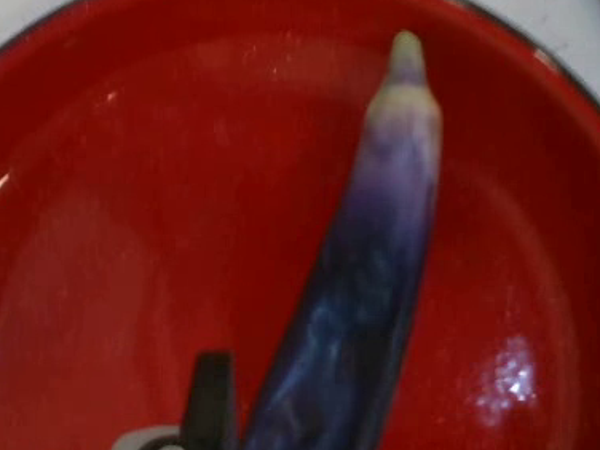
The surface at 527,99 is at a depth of 282 millimeters.
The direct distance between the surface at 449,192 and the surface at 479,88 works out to 33 millimeters.
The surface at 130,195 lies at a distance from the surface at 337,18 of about 88 millimeters.
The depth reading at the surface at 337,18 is 301 millimeters.
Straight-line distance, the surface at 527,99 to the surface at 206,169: 102 millimeters.
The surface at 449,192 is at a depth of 300 millimeters.
